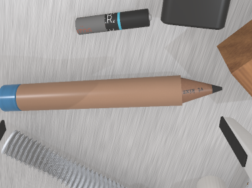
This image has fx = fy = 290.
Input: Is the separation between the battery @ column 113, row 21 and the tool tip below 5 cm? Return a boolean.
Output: false
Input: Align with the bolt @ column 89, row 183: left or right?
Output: left
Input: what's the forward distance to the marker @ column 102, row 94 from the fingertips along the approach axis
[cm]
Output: Approx. 6.8 cm.
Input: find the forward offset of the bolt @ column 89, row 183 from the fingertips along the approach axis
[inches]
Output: Approx. 2.5 in.
